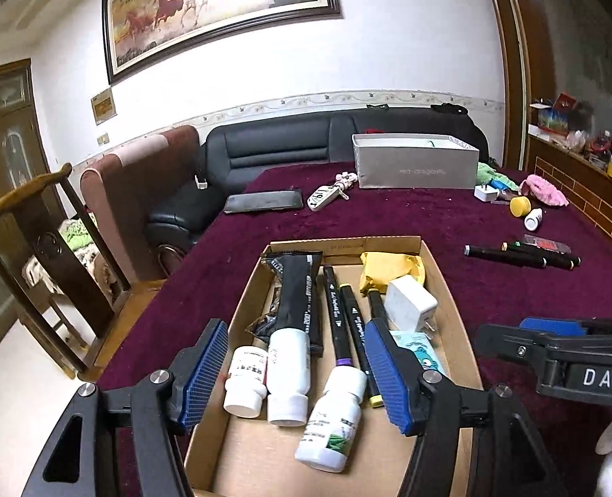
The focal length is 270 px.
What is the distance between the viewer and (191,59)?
4.491 feet

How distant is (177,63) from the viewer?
1.376m

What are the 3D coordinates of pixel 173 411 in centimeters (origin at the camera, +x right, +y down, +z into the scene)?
(-3.8, 4.8, 6.0)

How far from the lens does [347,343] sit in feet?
0.714

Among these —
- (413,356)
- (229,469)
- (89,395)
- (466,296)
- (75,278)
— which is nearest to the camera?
(89,395)

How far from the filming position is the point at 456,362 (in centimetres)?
18.5

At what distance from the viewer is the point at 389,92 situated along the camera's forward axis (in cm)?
144.1

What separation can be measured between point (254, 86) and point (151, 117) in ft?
2.785

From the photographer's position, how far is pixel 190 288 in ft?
1.058

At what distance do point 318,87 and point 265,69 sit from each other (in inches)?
14.59

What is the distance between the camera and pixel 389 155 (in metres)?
0.505

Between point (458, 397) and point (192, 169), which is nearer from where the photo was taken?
point (458, 397)

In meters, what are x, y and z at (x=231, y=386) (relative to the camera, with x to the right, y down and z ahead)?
(-0.056, 0.103, 0.175)

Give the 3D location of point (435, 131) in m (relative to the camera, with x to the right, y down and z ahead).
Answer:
(0.782, -0.705, 1.351)

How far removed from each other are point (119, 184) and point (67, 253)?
0.606 meters

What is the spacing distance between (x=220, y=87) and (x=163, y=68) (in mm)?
508

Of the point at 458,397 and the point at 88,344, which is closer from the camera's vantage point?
the point at 458,397

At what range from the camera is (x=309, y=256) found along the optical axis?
0.291m

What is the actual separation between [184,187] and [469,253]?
1540 mm

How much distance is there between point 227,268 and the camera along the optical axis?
0.359 m

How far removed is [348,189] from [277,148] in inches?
41.44

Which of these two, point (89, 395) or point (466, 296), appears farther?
point (466, 296)

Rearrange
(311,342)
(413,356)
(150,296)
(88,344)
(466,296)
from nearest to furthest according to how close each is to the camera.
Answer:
(413,356)
(311,342)
(466,296)
(150,296)
(88,344)
